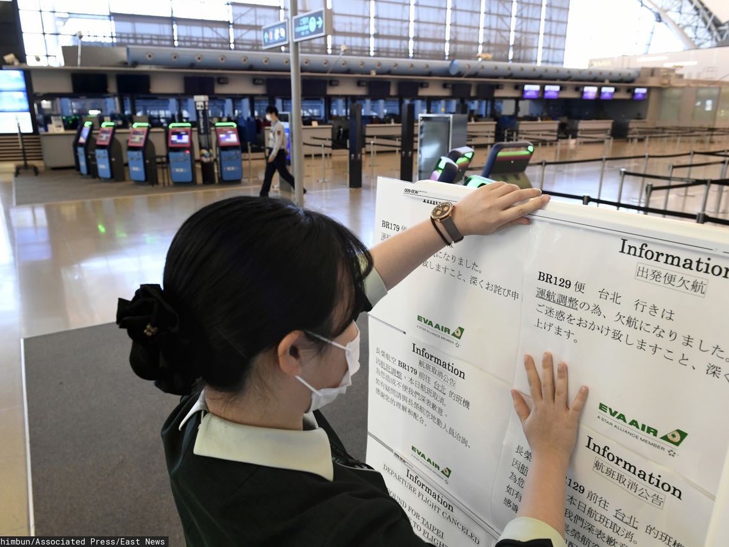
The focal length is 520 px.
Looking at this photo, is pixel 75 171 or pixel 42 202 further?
pixel 75 171

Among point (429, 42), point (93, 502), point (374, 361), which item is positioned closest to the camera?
point (374, 361)

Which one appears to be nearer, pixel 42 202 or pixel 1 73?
pixel 42 202

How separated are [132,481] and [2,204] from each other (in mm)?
8274

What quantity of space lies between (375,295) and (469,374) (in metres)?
0.30

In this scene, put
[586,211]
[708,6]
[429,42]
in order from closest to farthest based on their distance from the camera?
[586,211]
[429,42]
[708,6]

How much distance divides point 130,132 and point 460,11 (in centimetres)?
1996

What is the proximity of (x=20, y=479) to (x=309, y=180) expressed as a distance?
31.6ft

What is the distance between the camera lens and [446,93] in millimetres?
19886

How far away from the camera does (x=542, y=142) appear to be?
2001 cm

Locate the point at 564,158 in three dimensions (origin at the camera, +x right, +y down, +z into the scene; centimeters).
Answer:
(631, -365, 1645)

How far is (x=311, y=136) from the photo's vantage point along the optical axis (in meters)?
15.5

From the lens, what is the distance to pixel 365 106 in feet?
70.8

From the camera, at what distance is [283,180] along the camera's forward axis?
10.6 metres

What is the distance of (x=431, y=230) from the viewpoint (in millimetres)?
1248

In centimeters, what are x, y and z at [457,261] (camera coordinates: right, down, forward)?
(23, -3, 129)

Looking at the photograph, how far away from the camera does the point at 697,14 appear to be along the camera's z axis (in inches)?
1265

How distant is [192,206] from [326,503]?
329 inches

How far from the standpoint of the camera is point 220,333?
0.77m

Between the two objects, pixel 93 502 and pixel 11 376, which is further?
pixel 11 376

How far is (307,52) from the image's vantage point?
2158cm

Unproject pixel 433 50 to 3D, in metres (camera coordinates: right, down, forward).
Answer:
(3.38, -10.97, 25.55)

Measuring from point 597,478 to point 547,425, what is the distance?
5.2 inches
